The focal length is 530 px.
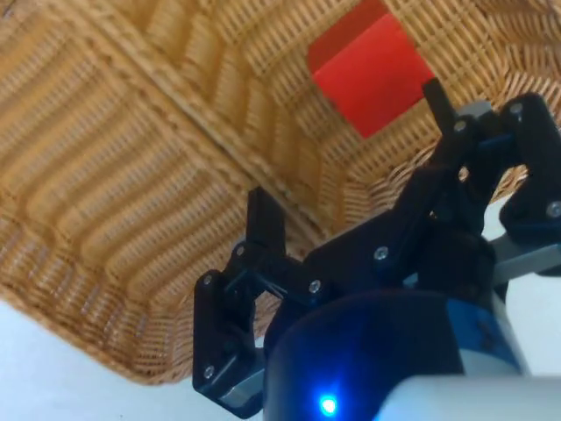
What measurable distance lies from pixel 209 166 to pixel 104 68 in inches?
3.03

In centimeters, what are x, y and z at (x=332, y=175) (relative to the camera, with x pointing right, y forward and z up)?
(3.6, 38.0, 3.2)

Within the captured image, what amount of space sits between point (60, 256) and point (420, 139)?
0.923 ft

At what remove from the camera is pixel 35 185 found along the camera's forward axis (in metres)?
0.386

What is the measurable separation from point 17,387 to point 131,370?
7.03 inches

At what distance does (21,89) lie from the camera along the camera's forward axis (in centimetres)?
34.3

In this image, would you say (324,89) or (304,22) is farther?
(304,22)

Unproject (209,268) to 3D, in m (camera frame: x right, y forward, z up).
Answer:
(-0.059, 0.435, -0.040)

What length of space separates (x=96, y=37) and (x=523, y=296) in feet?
1.299

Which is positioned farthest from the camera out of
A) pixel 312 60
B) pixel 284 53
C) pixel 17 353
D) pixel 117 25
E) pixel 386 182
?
pixel 17 353

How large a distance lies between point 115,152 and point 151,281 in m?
0.120

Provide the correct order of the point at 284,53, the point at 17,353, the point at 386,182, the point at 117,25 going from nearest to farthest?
the point at 117,25, the point at 284,53, the point at 386,182, the point at 17,353

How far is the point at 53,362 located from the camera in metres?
0.504

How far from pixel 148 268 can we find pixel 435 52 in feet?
0.880

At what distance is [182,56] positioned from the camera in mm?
301

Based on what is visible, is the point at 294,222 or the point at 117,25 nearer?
the point at 117,25

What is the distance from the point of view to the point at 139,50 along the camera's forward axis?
0.928 ft

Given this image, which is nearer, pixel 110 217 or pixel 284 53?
pixel 284 53

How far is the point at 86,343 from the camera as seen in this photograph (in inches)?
16.04

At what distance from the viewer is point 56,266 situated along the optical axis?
1.342 feet

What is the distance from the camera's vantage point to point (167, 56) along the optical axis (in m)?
0.293

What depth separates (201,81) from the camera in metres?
0.305

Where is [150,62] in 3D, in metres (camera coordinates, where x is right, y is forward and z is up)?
(-0.070, 0.286, 0.084)
